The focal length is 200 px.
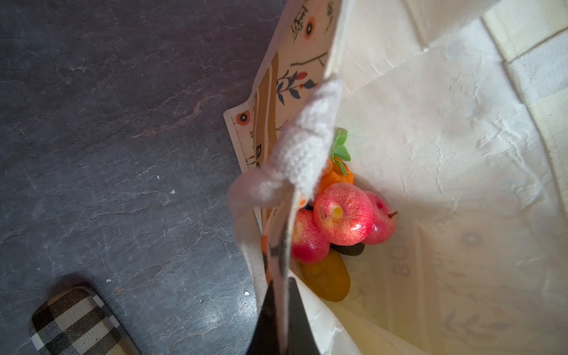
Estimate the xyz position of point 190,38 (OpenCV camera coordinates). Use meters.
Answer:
(-0.149, -0.212, 0.326)

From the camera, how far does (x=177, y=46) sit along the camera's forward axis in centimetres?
32.1

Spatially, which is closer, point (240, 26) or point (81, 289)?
point (81, 289)

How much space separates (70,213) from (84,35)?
0.805 ft

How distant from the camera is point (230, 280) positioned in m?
0.300

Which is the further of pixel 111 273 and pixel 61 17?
pixel 61 17

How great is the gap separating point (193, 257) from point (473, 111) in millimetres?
376

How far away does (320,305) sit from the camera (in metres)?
0.123

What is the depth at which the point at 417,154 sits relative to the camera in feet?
0.792

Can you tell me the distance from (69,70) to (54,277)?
269mm

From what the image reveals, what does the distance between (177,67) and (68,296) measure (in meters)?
0.321

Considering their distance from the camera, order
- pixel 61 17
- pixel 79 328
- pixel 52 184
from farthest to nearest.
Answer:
pixel 61 17, pixel 52 184, pixel 79 328

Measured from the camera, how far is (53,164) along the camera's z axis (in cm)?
27.4

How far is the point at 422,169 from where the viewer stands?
24.2 cm

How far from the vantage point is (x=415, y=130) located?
237 millimetres

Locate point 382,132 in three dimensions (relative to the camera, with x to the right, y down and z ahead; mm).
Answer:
(129, -52, 254)

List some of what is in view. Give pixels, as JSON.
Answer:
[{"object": "white rope handle", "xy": [304, 144]}]

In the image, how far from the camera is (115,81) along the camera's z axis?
0.980 feet
